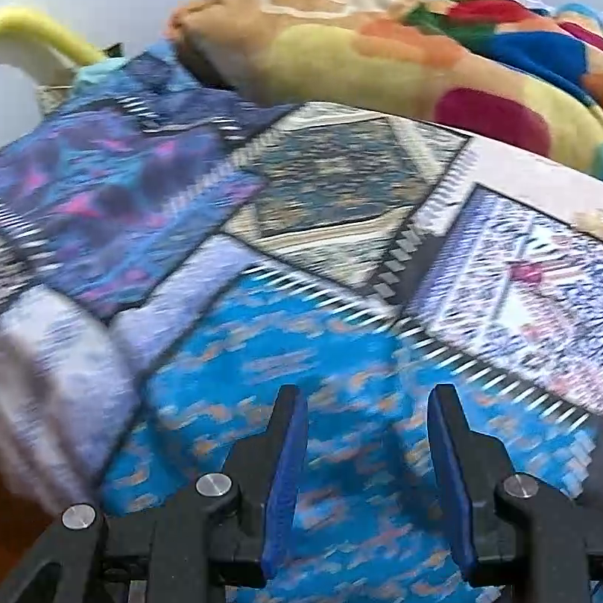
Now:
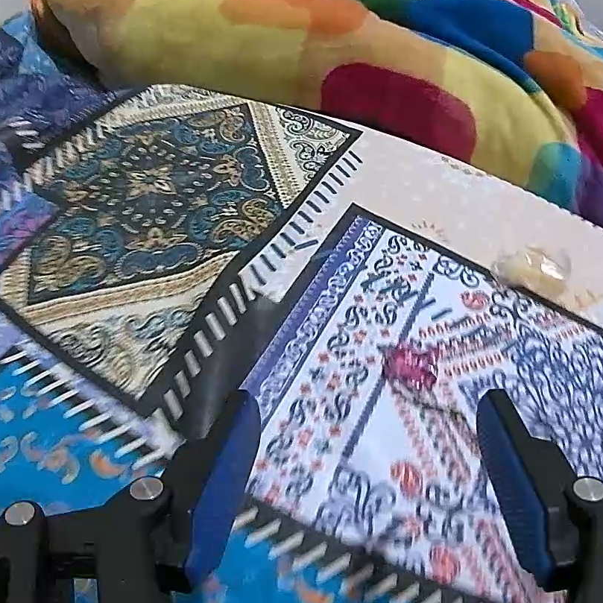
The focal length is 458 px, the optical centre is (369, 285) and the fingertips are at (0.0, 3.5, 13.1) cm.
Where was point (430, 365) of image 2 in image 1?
[537, 273]
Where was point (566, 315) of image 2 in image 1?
out of view
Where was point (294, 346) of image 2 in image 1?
[454, 260]
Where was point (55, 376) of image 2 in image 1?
[292, 278]
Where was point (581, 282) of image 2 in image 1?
out of view
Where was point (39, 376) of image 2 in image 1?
[278, 279]
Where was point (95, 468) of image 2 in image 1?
[332, 328]
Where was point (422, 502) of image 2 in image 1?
[542, 347]
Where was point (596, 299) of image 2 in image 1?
out of view
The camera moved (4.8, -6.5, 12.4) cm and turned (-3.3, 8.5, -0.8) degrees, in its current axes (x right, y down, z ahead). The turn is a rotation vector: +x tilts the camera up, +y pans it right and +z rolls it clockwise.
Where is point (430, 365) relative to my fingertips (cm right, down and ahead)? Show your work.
In image 1: (537, 273)
Lens distortion: small
Corrected for the turn = (537, 273) rotated by (3.3, -8.5, 0.8) degrees = (464, 249)
Shift in y = 249 - 365 = -116 px
Pixels from centre = 249 - 285 = -36 px
Depth = (focal length * move down - pixels from centre * move ahead) / shift = (458 * (-6.5) - (-36) * 12.4) / (-116) = (-2977 - (-446.4)) / (-116) = -2530.6 / (-116) = 21.8 cm
Right of the camera = (x - centre x) * depth / focal length = (430 - 369) * 21.8 / 458 = 2.9 cm
Down from the camera = (y - centre y) * depth / focal length = (365 - 285) * 21.8 / 458 = 3.8 cm
Offset = (right, down, depth) - fingertips = (2.9, 3.8, 21.8) - (0.0, 3.5, 13.1) = (2.9, 0.3, 8.7) cm
If I closed now, would that point be between the fingertips? no
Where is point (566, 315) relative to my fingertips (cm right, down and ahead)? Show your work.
In image 1: out of view, so can't triangulate
Estimated depth: about 25.6 cm
Right of the camera: about 11.8 cm
Down from the camera: about 1.8 cm
Offset = (right, down, depth) - fingertips = (11.8, 1.8, 25.6) - (0.0, 3.5, 13.1) = (11.8, -1.7, 12.5) cm
If I closed now, would that point be between the fingertips? no
